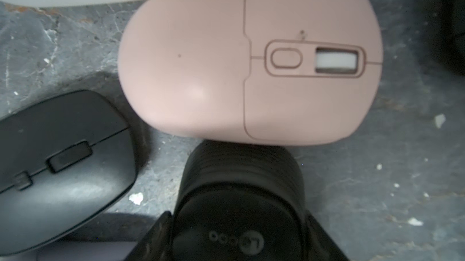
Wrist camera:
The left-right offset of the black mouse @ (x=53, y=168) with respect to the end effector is 8.0 cm to the left.
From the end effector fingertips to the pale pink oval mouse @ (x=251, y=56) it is 7.5 cm.
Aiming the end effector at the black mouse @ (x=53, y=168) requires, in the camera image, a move up.
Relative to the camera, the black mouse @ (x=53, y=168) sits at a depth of 8.3 cm.
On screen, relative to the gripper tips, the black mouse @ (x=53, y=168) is higher.
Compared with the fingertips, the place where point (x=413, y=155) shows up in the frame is higher.
